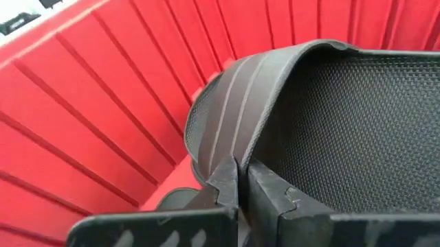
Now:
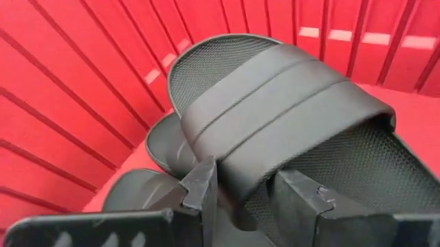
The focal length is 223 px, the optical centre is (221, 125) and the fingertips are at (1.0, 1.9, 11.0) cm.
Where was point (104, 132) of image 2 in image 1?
[149, 147]
